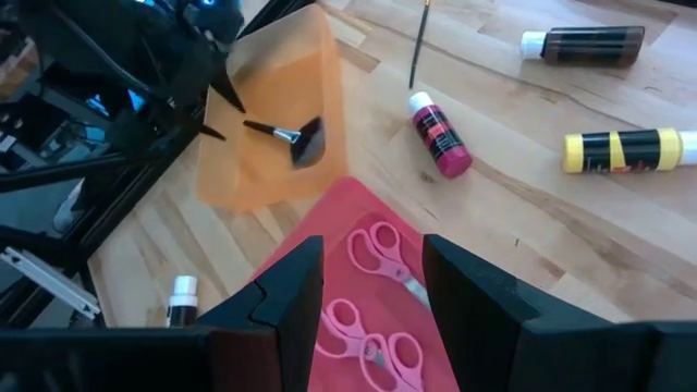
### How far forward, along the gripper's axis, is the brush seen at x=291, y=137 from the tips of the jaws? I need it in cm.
38.4

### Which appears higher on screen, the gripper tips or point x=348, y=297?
the gripper tips

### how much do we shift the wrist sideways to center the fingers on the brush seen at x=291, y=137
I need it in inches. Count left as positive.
3.4

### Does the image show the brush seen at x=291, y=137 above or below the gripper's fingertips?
above

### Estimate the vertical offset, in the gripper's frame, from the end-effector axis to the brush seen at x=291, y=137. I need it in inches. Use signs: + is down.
1.7

